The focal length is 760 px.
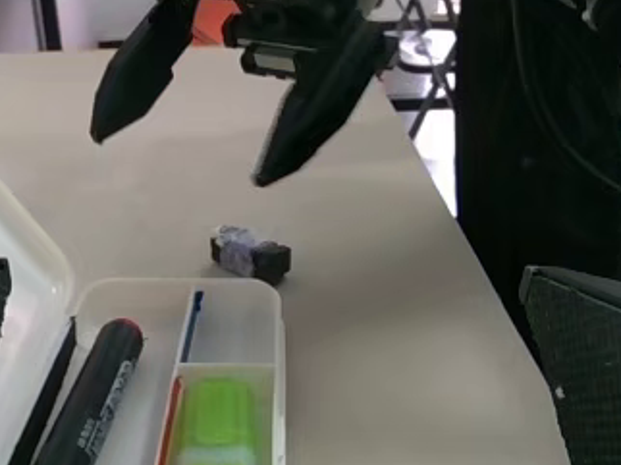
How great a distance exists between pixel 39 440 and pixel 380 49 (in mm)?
189

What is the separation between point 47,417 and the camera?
249 mm

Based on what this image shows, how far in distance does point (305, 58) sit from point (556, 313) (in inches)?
8.31

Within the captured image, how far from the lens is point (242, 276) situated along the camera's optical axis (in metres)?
0.34

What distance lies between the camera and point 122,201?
1.354ft

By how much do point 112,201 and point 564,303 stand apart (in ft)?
1.14

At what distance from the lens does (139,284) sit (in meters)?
0.31

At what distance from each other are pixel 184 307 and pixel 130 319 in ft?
0.07

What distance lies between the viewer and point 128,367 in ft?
0.87

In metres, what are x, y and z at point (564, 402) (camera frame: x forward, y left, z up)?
(0.097, -0.031, -0.021)

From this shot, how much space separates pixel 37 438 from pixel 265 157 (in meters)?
0.12

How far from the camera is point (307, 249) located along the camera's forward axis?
375mm

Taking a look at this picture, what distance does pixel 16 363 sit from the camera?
0.857 ft

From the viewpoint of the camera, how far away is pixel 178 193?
0.42 metres

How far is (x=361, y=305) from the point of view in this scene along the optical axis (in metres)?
0.34

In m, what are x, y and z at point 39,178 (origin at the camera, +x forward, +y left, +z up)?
(0.440, 0.162, 0.033)

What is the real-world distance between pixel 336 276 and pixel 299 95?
0.354 feet

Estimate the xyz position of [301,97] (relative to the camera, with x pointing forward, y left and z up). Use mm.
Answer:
(273, 3, 48)
